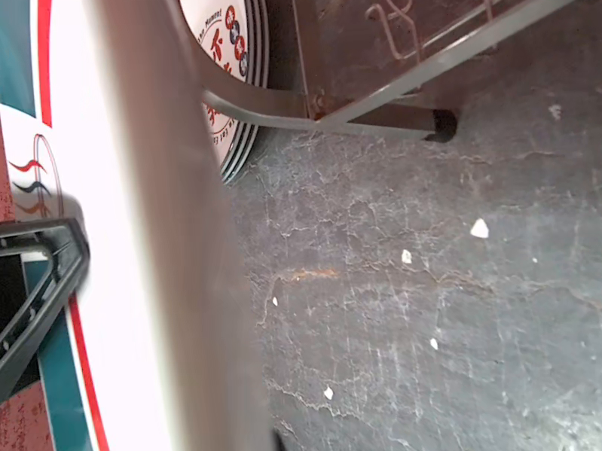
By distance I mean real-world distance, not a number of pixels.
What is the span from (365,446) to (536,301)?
0.148 meters

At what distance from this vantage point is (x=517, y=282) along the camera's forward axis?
247 mm

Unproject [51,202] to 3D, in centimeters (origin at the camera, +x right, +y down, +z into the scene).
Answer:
(-9.8, -0.8, 18.4)

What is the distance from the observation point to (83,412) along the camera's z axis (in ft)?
0.600

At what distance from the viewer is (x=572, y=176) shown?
8.86 inches

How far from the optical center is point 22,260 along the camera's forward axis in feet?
0.597

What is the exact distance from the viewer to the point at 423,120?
257 millimetres

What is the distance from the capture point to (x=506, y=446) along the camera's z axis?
25.7cm

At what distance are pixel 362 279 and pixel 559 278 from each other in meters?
0.118

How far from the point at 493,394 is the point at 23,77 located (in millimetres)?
241

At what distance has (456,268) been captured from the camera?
272mm

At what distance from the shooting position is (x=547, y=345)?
9.39 inches

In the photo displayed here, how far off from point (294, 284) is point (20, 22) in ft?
0.895

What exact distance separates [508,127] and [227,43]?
10.12 inches

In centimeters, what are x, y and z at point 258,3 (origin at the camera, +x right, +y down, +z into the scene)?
(-3.4, -15.5, 36.5)

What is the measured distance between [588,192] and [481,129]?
0.176 ft

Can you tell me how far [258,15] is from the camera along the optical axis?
362mm

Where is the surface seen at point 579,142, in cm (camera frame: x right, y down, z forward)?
(10.7, -3.2, 22.1)
